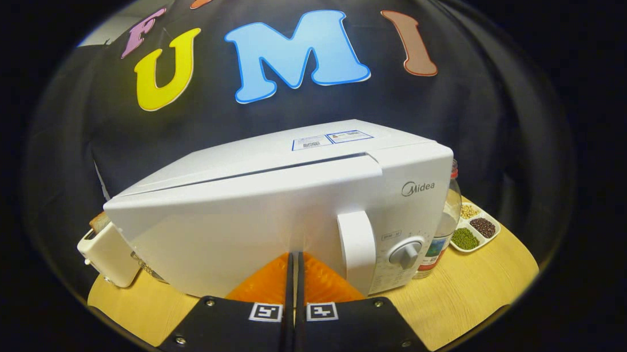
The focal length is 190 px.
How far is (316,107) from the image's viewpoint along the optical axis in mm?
425

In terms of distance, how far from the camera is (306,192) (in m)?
0.109

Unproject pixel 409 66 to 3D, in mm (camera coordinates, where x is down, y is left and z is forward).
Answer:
(-337, -264, 369)

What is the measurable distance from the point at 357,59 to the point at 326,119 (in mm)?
204

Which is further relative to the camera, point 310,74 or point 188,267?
point 310,74

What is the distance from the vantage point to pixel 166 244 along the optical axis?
0.425 ft

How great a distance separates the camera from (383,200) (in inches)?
4.62

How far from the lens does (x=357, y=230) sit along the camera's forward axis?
0.109m

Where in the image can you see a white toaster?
(107, 256)

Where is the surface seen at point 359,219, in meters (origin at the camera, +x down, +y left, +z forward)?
(0.031, -0.030, 0.115)

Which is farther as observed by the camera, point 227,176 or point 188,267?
point 188,267

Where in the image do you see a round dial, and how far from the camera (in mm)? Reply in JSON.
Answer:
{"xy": [406, 252], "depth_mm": 141}

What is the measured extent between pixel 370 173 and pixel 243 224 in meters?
0.091

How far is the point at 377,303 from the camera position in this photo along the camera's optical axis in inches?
2.56

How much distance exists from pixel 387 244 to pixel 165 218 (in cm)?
18.7

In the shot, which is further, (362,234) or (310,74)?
(310,74)

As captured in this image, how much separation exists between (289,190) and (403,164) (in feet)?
0.238

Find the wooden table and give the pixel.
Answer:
(466,299)

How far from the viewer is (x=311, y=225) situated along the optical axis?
4.77 inches

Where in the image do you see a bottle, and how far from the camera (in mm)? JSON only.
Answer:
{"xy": [445, 227], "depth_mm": 165}

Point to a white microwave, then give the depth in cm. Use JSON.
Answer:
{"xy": [283, 196], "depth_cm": 10.9}

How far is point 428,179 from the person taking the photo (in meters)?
0.114
